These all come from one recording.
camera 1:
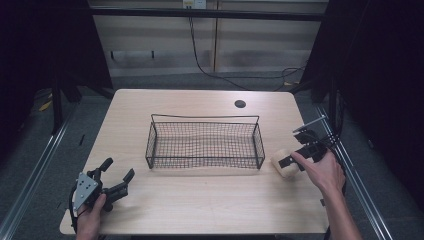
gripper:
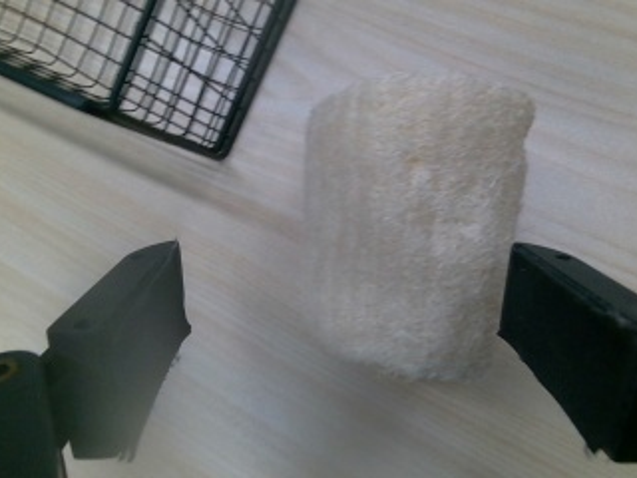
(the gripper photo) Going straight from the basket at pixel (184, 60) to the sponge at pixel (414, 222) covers 13.3 cm.
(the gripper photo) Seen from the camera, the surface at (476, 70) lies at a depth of 16.3 cm.
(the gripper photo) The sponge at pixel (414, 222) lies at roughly 11.0 cm from the camera.
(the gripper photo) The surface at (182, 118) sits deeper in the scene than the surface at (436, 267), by 7.6 cm.
